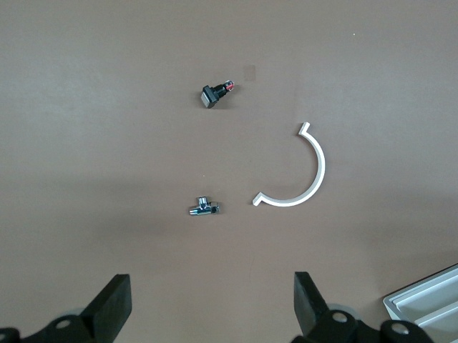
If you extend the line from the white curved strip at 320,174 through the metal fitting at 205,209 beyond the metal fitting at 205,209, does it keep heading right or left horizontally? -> Left
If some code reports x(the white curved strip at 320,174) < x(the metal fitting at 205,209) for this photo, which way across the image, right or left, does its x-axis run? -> Left
